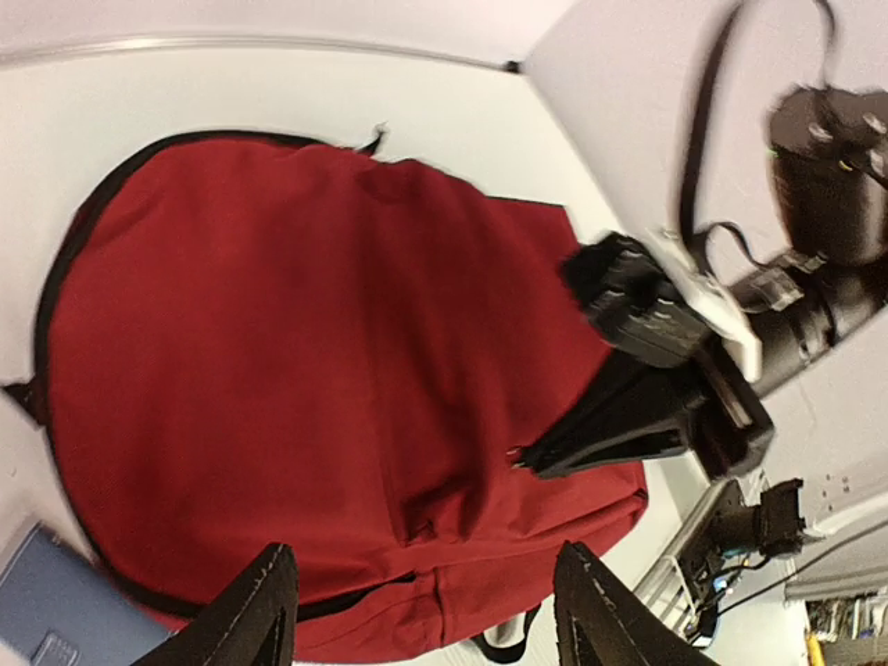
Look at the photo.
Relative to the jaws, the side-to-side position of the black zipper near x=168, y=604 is 12 cm to the left.
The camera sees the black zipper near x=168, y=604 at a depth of 17 cm.
